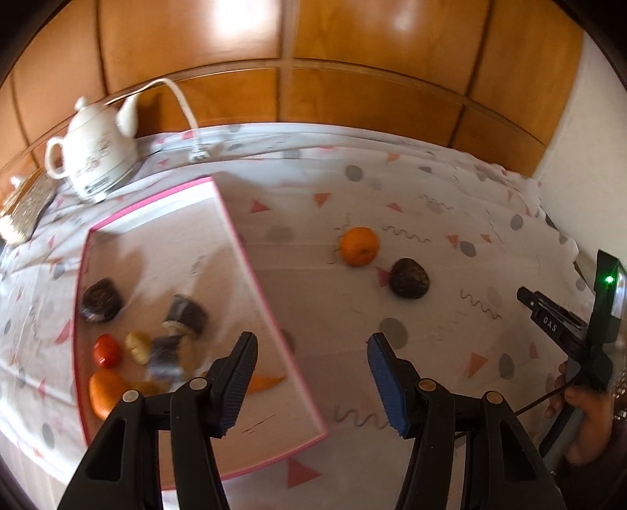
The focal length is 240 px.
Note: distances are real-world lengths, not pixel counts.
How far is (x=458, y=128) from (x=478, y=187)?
0.560 ft

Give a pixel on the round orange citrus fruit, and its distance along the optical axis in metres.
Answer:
(359, 246), 0.223 metres

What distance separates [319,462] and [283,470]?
0.087 ft

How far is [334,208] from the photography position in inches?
11.65

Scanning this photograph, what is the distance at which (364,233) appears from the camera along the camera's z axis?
22.7 cm

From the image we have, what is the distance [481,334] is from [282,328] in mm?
208

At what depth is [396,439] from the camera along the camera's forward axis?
0.14m

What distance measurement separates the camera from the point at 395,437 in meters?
0.14

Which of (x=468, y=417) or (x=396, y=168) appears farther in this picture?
(x=396, y=168)

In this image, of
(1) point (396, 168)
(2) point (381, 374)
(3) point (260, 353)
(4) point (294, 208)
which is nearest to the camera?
(2) point (381, 374)

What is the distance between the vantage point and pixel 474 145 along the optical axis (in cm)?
42.6

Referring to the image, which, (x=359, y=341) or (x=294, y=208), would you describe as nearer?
(x=359, y=341)

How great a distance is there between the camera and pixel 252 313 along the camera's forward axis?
196mm

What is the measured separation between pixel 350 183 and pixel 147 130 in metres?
0.43

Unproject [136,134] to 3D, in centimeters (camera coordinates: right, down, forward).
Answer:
(-37.6, -29.7, 35.0)

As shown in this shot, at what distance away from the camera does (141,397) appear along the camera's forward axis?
61 millimetres

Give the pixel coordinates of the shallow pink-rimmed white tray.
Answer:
[231,219]

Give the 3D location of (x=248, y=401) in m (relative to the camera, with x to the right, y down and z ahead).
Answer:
(-0.046, 0.093, 0.154)

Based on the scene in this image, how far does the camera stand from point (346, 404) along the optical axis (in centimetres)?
16.2
